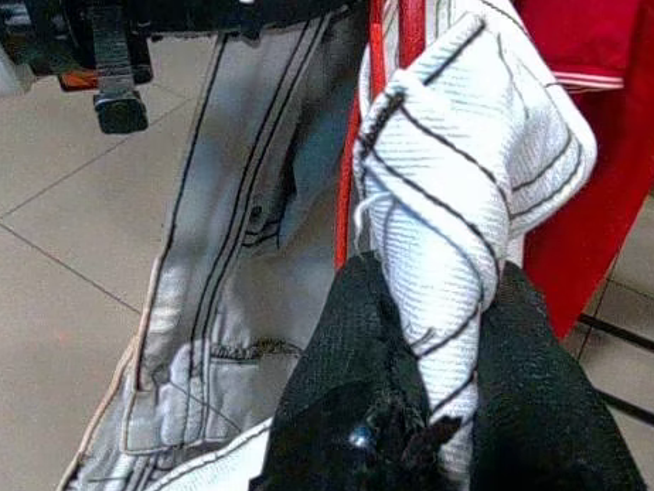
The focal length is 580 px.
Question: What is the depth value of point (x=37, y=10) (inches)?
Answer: Its depth is about 6.9 inches.

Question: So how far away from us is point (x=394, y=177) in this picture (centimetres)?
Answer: 6.8 centimetres from the camera.

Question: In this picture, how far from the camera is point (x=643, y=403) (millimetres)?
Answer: 872 millimetres, roughly.

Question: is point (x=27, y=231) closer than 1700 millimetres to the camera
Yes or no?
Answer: yes

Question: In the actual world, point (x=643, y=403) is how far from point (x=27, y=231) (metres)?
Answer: Looks like 1.108 metres.

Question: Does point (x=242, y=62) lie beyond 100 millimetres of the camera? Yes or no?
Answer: yes

